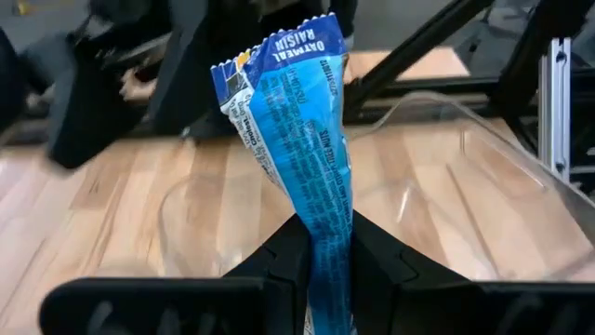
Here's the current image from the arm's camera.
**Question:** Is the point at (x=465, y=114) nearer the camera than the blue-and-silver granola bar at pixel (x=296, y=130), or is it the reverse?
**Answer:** blue-and-silver granola bar at pixel (x=296, y=130)

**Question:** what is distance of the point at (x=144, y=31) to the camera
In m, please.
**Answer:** 0.165

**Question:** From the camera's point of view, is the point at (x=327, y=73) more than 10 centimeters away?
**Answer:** no

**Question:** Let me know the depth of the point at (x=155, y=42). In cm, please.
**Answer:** 16.6

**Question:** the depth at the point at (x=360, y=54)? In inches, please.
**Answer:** 20.1

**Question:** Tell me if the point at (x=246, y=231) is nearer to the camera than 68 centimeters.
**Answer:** yes

